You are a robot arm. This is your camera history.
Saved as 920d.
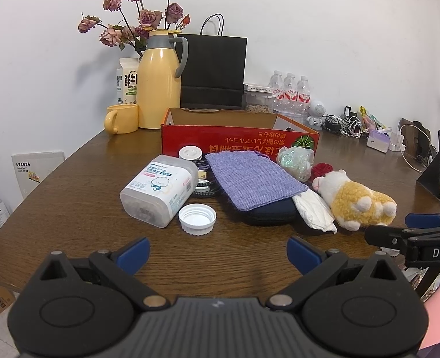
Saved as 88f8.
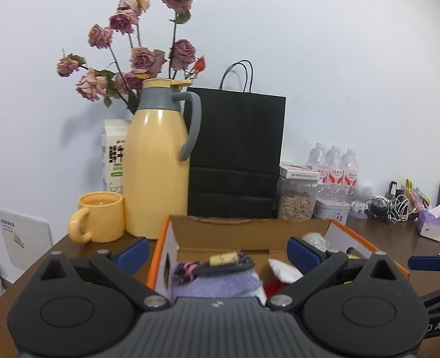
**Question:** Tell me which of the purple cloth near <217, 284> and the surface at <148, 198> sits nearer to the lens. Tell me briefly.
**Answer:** The purple cloth near <217, 284> is closer.

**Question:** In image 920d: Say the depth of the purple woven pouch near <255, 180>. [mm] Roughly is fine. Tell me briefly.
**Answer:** I'd estimate 280mm.

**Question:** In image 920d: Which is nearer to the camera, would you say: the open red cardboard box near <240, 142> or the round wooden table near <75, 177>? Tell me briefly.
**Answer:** Pretty sure it's the round wooden table.

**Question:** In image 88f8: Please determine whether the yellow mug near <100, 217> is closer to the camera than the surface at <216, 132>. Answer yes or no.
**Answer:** yes

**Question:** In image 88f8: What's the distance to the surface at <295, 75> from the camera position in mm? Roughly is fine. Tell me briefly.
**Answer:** Its depth is about 601mm.

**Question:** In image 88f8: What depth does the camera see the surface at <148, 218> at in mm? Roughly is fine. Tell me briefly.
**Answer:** That's 394mm.

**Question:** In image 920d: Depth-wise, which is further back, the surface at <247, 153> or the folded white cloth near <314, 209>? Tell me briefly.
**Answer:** The surface at <247, 153> is the farther one.

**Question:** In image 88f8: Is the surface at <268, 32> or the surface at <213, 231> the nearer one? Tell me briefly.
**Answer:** That would be the surface at <213, 231>.

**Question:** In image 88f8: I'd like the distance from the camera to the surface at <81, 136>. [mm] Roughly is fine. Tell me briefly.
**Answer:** I'd say 608mm.

